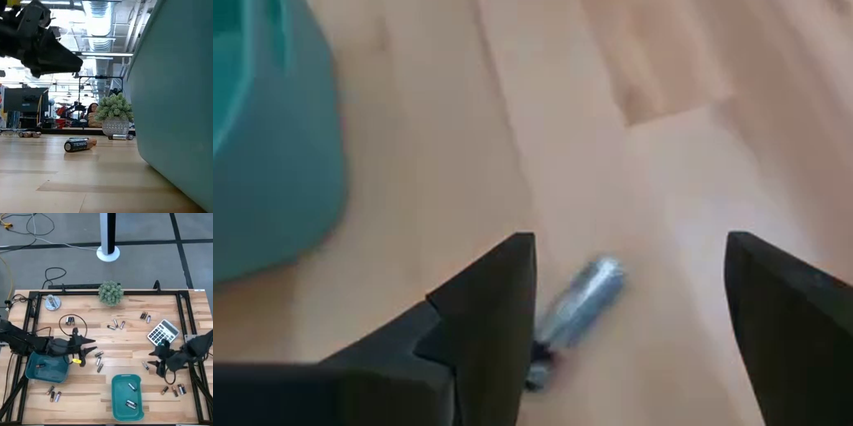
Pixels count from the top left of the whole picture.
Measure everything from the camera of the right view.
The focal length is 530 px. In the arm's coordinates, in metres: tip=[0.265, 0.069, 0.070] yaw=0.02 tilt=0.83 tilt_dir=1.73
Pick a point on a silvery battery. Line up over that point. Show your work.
Silvery battery: at (579, 303)
Where the gripper would land: (646, 321)
Offset right in the image ≈ -0.022 m
Offset up in the image ≈ 0.005 m
Image right, in the arm's axes = (cos(yaw), sin(yaw)) = (cos(0.02), sin(0.02)) = (1.000, 0.020)
Image up, in the arm's axes = (-sin(yaw), cos(yaw)) = (-0.020, 1.000)
Move = offset right · image right + offset up · image up = -0.022 · (1.000, 0.020) + 0.005 · (-0.020, 1.000) = (-0.022, 0.005) m
Target = tip + move = (0.265, 0.069) + (-0.022, 0.005) = (0.243, 0.074) m
Length of the move = √((-0.022)² + 0.005²) = 0.023 m
Lined up to begin with (within 0.02 m)? 0.023 ≥ 0.02, so no
